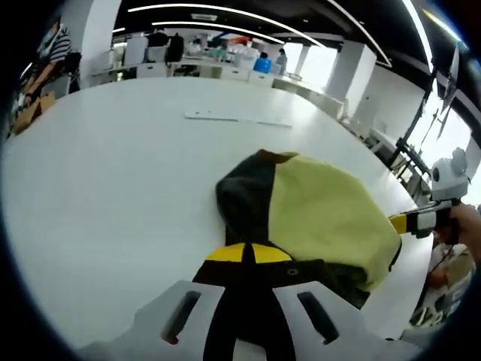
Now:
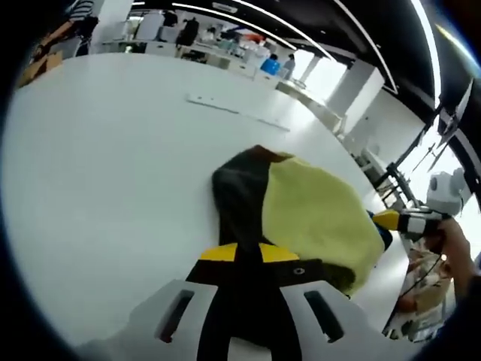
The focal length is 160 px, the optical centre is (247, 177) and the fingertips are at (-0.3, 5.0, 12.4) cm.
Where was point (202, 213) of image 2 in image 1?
[207, 222]
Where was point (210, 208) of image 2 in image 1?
[216, 217]
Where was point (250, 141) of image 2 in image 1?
[254, 145]
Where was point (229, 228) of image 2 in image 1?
[231, 234]
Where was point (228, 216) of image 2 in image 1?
[228, 223]
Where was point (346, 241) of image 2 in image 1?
[354, 237]
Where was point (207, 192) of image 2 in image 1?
[212, 202]
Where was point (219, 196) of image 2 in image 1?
[222, 205]
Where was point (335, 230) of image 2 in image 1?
[343, 227]
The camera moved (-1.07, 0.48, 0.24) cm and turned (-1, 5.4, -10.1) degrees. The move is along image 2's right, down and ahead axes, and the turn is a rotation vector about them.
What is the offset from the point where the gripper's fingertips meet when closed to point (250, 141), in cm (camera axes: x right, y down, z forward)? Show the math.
Same point in image 1: (254, 145)
Lens distortion: small
Corrected for the turn = (254, 145) rotated by (1, -5.4, 10.1) degrees = (245, 143)
Parallax in x = 245 - 250 = -5 px, too small to triangulate
Depth by eye: about 29.3 cm
Right of the camera: about 0.6 cm
Down from the camera: about -6.8 cm
Offset = (right, down, depth) - fingertips = (0.6, -6.8, 29.3) - (-0.3, 5.0, 12.4) = (0.9, -11.8, 16.9) cm
Between the fingers? no
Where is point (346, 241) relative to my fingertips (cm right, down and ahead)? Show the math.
Same point in image 1: (354, 237)
Lens distortion: too large to triangulate
Depth by eye: about 13.0 cm
Right of the camera: about 10.0 cm
Down from the camera: about 6.4 cm
Offset = (right, down, depth) - fingertips = (10.0, 6.4, 13.0) - (-0.3, 5.0, 12.4) = (10.3, 1.4, 0.6) cm
Between the fingers? no
